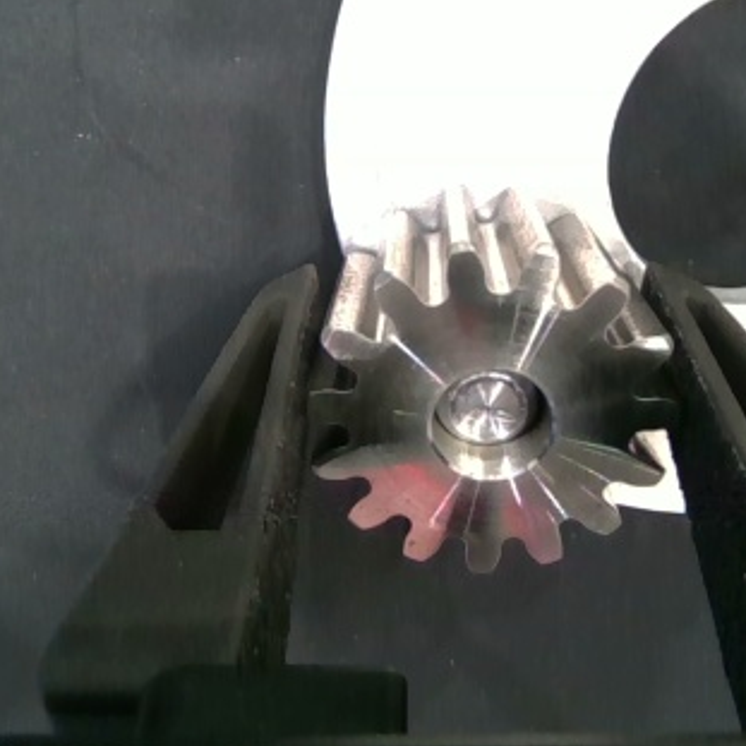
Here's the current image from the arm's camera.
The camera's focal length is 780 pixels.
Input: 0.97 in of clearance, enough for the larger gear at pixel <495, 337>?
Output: no
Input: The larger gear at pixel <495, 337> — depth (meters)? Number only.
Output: 0.099
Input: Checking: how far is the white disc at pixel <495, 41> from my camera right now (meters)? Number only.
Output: 0.113
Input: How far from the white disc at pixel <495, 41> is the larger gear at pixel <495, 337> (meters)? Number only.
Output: 0.045
